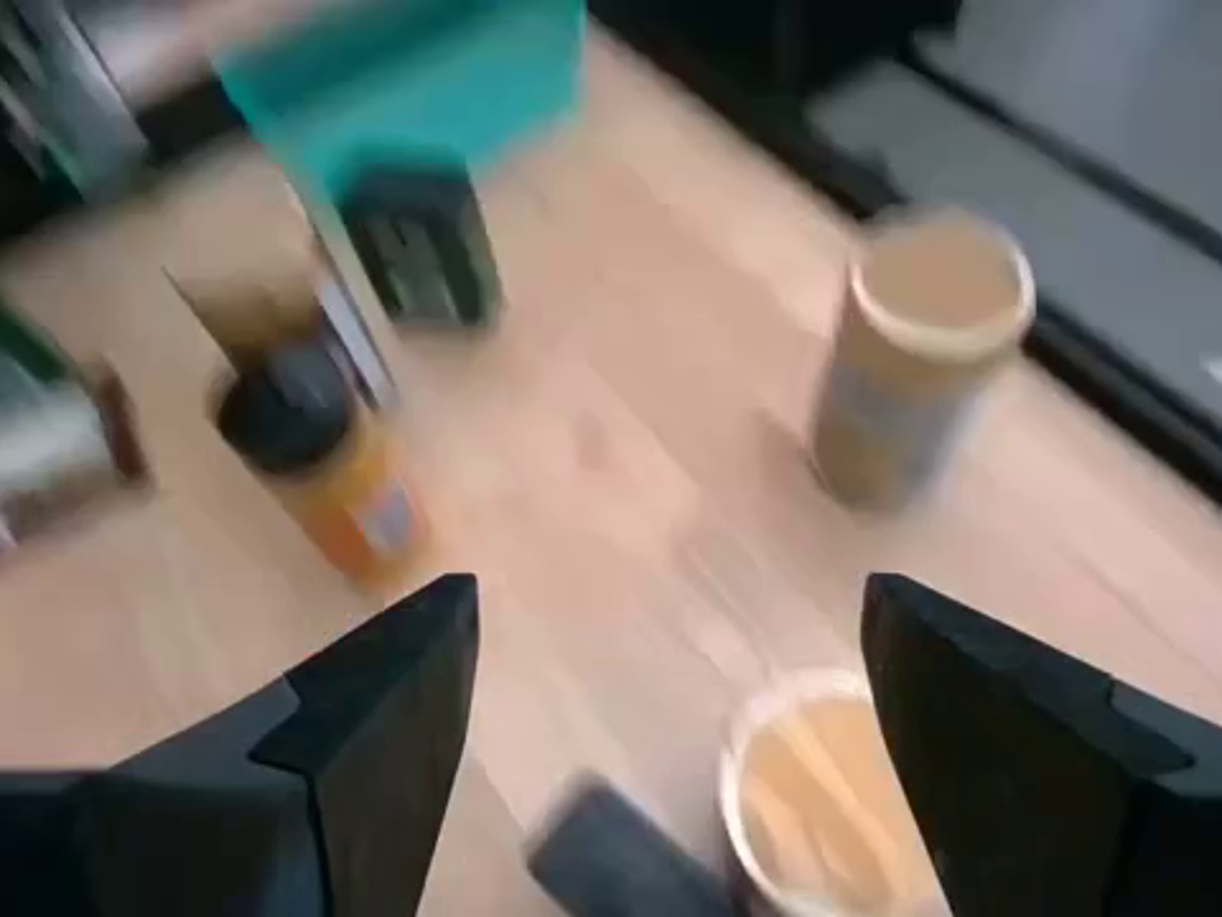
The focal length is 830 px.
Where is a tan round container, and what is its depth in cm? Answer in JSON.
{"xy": [828, 849], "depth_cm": 18.5}
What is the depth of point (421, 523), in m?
0.347
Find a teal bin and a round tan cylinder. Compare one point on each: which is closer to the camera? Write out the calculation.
Teal bin: at (329, 80), depth ≈ 49.5 cm
Round tan cylinder: at (935, 319), depth ≈ 25.9 cm
Depths: 25.9 < 49.5
Closer: round tan cylinder
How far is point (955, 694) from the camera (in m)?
0.082
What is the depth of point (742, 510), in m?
0.352
